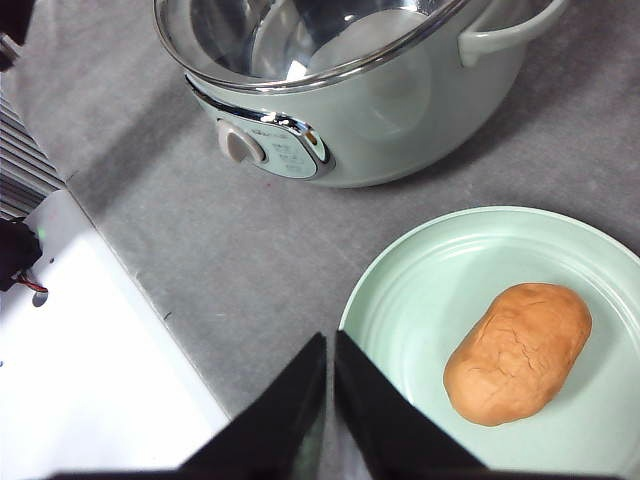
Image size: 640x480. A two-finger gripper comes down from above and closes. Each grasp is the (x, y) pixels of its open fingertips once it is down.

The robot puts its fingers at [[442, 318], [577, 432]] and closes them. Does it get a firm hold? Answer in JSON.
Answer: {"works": true}

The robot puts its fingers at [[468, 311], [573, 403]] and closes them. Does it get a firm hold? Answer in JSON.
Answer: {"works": true}

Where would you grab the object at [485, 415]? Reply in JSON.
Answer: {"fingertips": [[463, 314], [578, 404]]}

